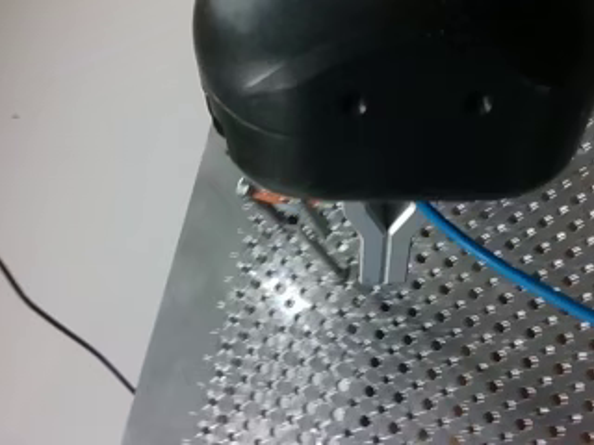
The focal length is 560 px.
**Question:** What distance separates point 474,280 from point 325,345?
1. 0.203 meters 2. 0.114 meters
**Answer:** 2

**Question:** What distance separates point 377,342 from point 359,358, in m?
**Answer:** 0.017 meters

**Question:** For this image, determine the depth of point 496,251.
1. 0.095 meters 2. 0.385 meters 3. 0.191 meters
**Answer:** 2

